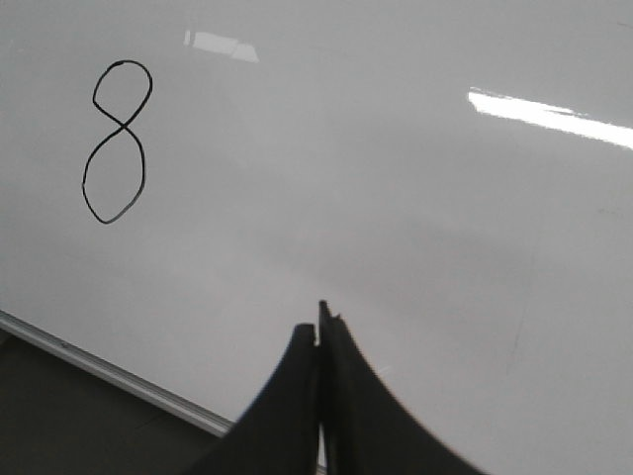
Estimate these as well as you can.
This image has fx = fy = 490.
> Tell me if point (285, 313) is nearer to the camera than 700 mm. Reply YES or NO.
YES.
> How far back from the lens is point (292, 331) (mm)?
374 mm.
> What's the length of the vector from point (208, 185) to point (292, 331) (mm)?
130 mm.
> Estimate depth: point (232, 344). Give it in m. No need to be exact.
0.40 m.
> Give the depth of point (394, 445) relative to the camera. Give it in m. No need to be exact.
0.07 m.
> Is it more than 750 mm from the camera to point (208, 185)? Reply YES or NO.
NO.
